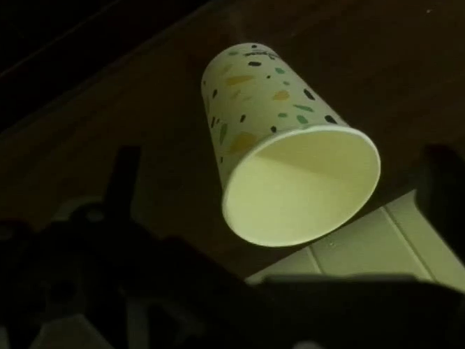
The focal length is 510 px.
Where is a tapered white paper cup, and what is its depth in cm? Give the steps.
Position in the image: (298, 161)
Opposite edges: (202, 95), (343, 223)
Apparent span = √((343 − 202)² + (223 − 95)²) = 190 px
Real span ≈ 11.4 cm
Distance = focal length × real span ÷ apparent span = 510 × 11.4 ÷ 190 = 30.6 cm
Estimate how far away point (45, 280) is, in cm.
11.2
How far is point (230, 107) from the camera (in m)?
0.289
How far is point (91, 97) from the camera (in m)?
0.339
